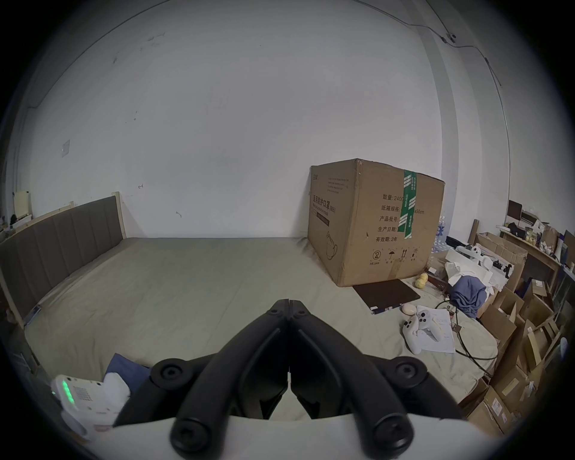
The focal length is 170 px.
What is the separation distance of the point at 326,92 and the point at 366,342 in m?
1.369

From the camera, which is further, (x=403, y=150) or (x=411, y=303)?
(x=403, y=150)

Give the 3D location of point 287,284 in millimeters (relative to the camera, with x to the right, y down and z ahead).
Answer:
(1, 213, 656)

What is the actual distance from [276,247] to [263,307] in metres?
0.510

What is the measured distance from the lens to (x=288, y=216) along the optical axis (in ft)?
3.821

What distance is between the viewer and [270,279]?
68.2cm

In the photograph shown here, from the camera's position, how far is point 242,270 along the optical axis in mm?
728

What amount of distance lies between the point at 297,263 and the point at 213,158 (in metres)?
0.830

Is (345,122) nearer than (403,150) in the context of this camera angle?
Yes

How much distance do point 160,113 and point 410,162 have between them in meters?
2.001

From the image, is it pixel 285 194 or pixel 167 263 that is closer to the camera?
pixel 167 263

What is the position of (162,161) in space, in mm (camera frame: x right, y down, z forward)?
(-861, -476, 913)

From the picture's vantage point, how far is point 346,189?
1.950 feet

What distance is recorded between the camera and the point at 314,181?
1011mm

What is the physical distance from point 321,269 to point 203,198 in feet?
2.835

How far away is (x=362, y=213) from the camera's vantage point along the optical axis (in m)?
0.559

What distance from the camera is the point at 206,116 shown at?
0.870 meters

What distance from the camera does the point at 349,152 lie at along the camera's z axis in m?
1.070

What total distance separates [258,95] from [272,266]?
1058 millimetres

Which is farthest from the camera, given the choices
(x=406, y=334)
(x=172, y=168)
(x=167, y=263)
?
(x=172, y=168)

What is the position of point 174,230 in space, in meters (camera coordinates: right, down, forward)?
(-0.824, -0.002, 1.069)

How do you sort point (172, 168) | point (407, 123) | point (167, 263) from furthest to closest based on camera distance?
point (407, 123) > point (172, 168) > point (167, 263)

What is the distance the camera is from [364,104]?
94.8 centimetres
